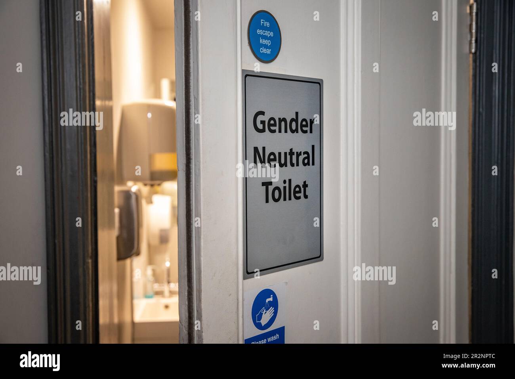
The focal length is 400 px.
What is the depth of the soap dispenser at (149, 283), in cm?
276.2
